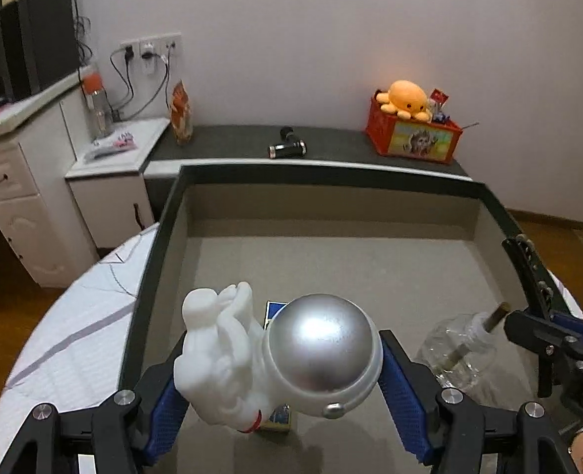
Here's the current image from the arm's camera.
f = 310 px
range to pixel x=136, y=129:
1012 mm.
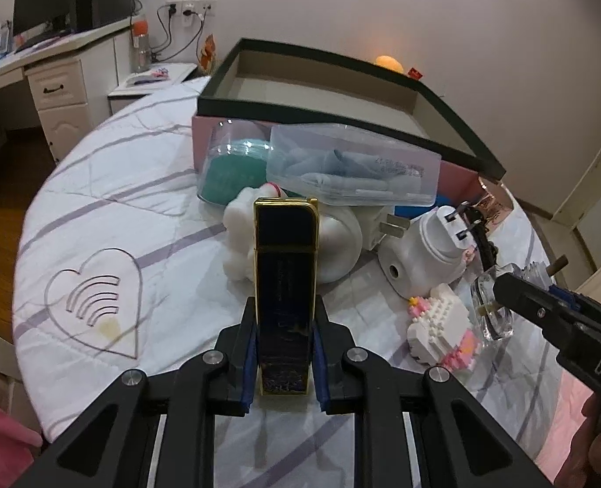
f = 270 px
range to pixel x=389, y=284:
166 mm.
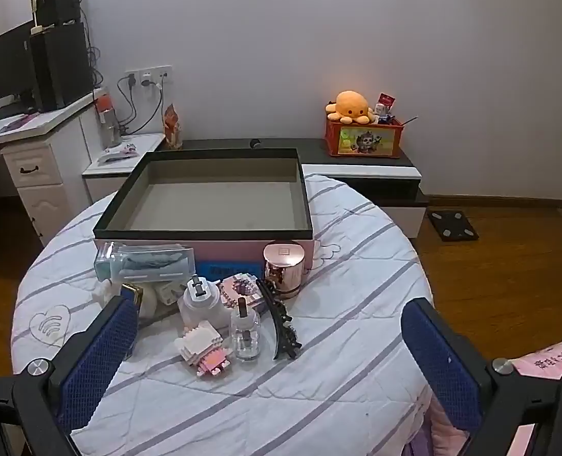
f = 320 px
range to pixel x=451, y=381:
72 mm.
